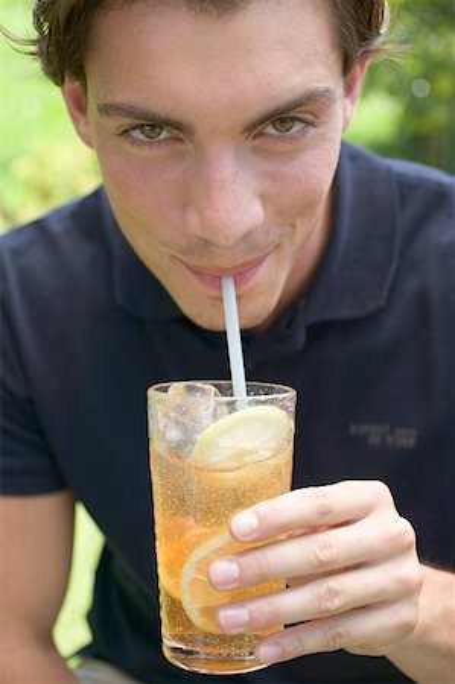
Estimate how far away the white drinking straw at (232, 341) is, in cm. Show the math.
Endpoints: (226, 277), (241, 405)
Real size ≈ 6.3 cm
Apparent size = √((241 − 226)² + (405 − 277)²) = 129 px
Focal length ≈ 1190 px
Distance from the camera = focal length × real size / apparent size = 1190 × 6.3 / 129 = 58.1 cm
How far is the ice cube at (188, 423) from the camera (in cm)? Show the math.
Endpoints: (184, 382), (184, 455)
Real size ≈ 3.1 cm
Apparent size = 455 − 382 = 73 px
Distance from the camera = focal length × real size / apparent size = 1190 × 3.1 / 73 = 50.5 cm
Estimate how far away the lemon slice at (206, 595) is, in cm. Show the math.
Endpoints: (216, 535), (216, 633)
Real size ≈ 4.2 cm
Apparent size = 633 − 535 = 98 px
Distance from the camera = focal length × real size / apparent size = 1190 × 4.2 / 98 = 51.0 cm
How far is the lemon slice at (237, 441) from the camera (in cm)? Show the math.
Endpoints: (192, 453), (294, 427)
Real size ≈ 4.4 cm
Apparent size = √((294 − 192)² + (453 − 427)²) = 105 px
Distance from the camera = focal length × real size / apparent size = 1190 × 4.4 / 105 = 49.9 cm
